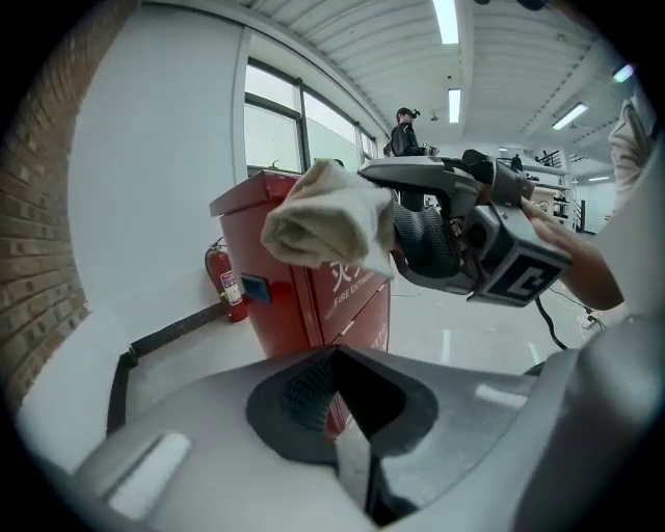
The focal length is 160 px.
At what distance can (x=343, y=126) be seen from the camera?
7.631 feet

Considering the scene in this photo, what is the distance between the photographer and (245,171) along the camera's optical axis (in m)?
0.92

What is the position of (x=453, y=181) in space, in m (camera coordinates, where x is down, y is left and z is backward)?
(-0.071, -0.096, -0.099)

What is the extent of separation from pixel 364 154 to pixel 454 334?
366.0 cm

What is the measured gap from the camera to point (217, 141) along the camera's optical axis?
0.72 metres

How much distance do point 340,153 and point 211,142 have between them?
2162 mm

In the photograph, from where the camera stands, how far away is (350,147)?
100.64 inches

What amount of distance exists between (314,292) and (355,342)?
170 mm

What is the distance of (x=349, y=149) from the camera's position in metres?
2.53

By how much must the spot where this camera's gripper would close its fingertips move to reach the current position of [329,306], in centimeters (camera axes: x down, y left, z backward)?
(-0.4, 1.3, -9.8)

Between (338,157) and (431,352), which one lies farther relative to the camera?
(338,157)

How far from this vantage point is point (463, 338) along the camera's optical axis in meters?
0.51

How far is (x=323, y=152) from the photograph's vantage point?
77.38 inches

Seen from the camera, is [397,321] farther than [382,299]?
Yes

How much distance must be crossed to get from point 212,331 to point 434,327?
115.0 cm

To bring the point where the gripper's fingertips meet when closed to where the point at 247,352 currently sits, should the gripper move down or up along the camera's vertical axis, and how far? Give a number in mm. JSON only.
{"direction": "down", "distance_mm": 314}

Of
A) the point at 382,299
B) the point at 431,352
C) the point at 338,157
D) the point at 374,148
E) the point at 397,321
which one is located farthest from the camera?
the point at 374,148

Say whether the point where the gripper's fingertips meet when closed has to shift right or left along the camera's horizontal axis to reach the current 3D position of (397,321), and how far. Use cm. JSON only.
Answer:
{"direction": "right", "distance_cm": 29.6}

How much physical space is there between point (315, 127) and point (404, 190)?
258.3 cm

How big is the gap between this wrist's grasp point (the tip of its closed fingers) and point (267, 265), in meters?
0.12

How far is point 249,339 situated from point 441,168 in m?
0.87

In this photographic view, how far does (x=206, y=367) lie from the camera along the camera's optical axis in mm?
491

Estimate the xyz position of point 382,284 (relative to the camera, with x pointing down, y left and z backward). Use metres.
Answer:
(0.038, -0.123, -0.382)

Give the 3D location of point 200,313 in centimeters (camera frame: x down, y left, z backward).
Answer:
(27.1, 81.5, -77.2)

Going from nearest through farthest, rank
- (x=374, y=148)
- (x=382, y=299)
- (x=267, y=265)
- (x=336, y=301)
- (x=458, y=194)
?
(x=458, y=194)
(x=267, y=265)
(x=336, y=301)
(x=382, y=299)
(x=374, y=148)

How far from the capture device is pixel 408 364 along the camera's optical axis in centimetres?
7.3

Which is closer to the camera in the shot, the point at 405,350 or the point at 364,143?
the point at 405,350
